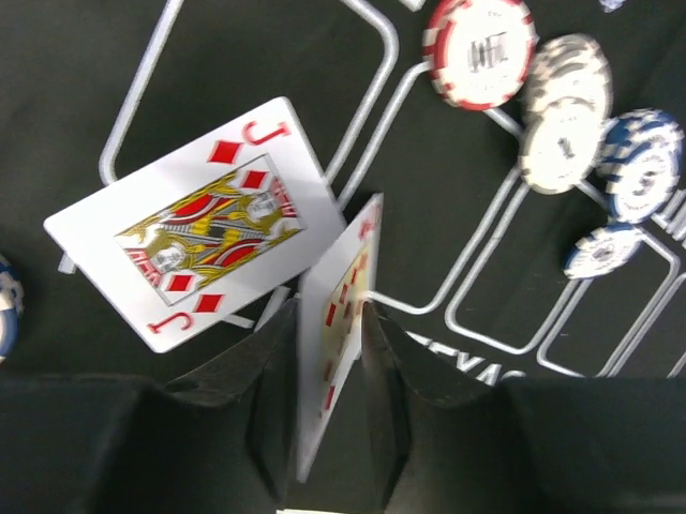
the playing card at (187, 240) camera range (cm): 15
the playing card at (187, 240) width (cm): 6
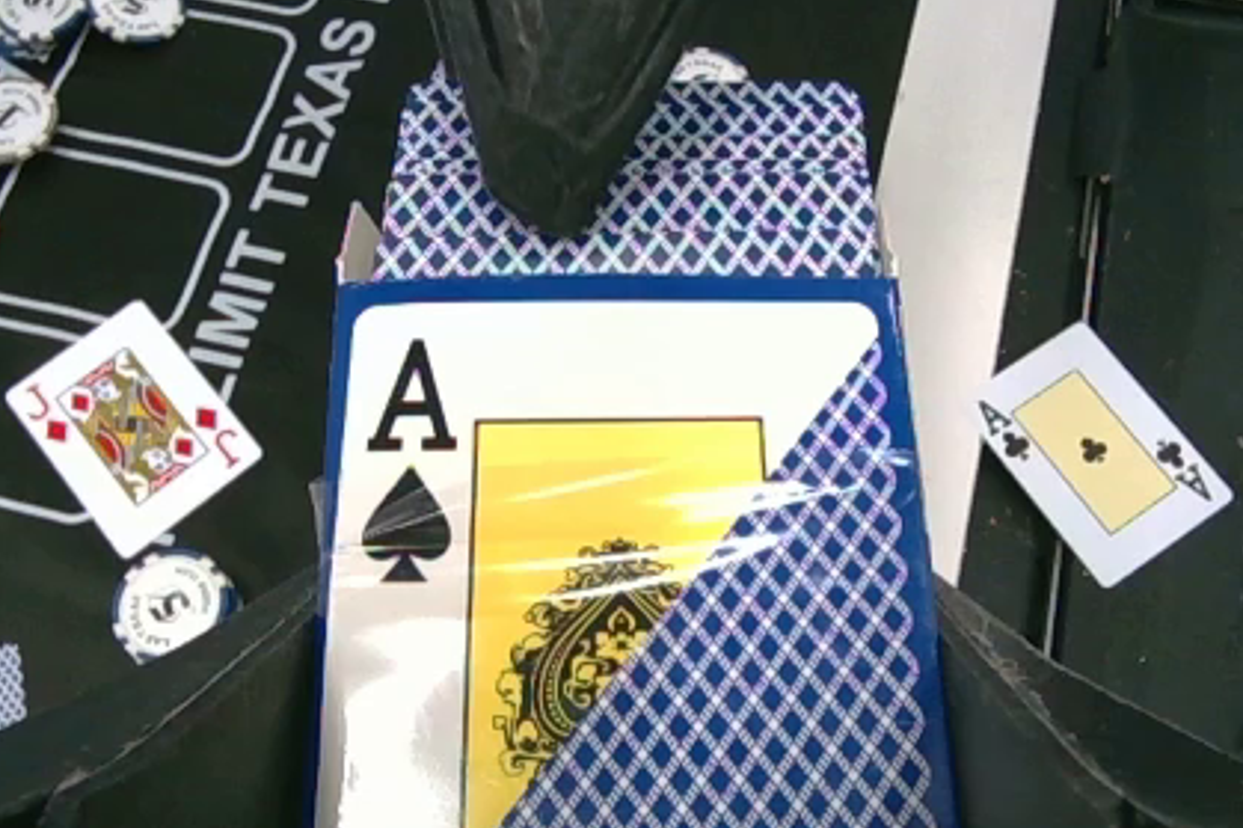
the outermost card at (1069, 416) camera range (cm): 44
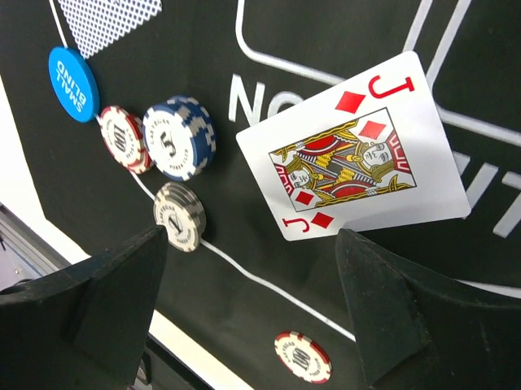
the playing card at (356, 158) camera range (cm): 13
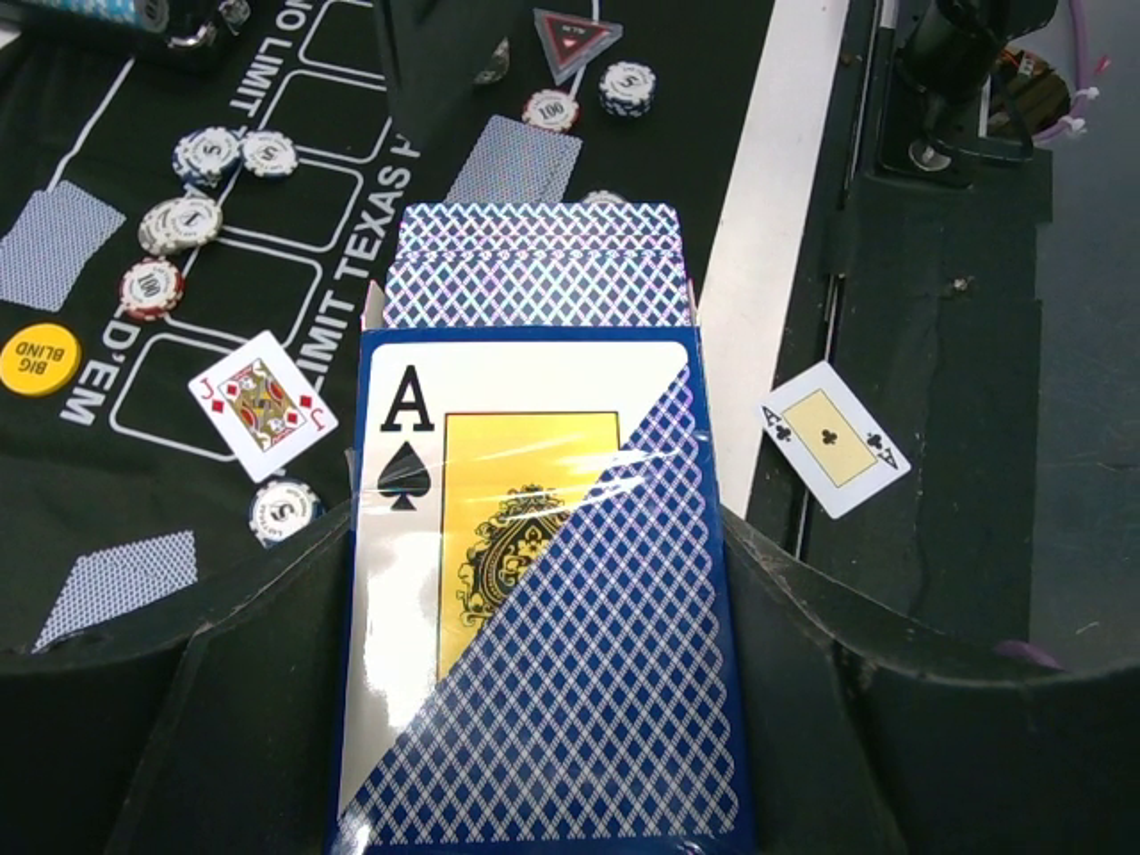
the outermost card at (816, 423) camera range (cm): 44
